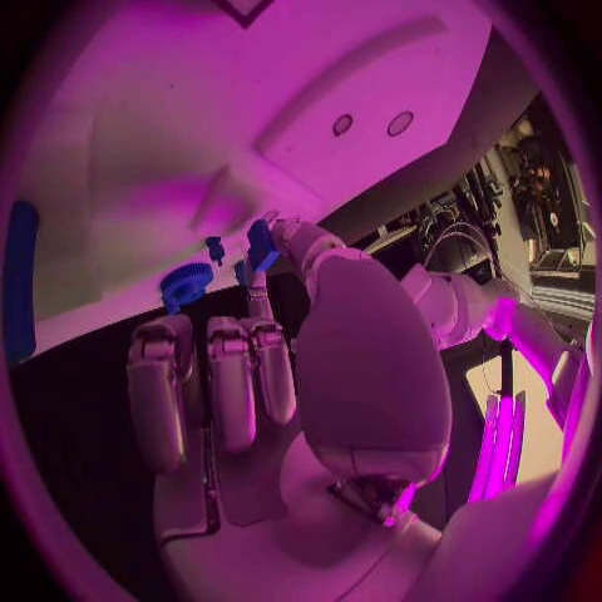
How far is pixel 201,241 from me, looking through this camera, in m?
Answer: 0.125 metres
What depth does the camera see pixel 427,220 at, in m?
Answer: 0.942 metres
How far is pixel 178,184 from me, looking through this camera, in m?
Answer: 0.067 metres
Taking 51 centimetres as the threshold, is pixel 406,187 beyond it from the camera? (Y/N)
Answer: N
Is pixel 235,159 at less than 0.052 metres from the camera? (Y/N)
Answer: N
